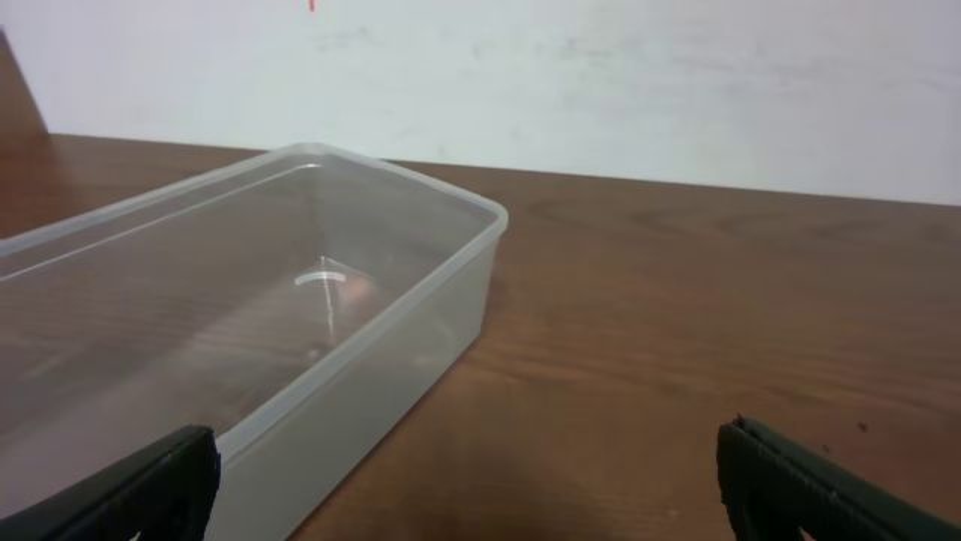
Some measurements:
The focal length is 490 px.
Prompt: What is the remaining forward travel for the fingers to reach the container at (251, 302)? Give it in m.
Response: 0.244 m

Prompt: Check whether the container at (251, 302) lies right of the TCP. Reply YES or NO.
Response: NO

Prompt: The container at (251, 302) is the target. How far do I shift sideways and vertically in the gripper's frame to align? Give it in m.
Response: left: 0.173 m, down: 0.107 m

